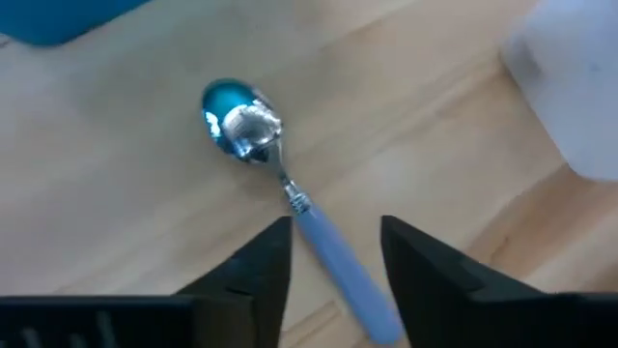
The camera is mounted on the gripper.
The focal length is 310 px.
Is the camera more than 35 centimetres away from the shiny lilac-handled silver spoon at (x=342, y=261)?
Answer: No
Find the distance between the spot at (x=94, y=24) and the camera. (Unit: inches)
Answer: 6.0 inches
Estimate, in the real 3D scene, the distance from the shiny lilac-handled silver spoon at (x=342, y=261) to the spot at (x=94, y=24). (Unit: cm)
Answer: 17.2 centimetres
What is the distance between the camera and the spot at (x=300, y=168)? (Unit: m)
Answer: 0.168 metres
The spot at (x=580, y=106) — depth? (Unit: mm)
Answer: 171 millimetres
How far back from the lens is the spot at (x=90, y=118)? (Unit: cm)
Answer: 15.1 centimetres
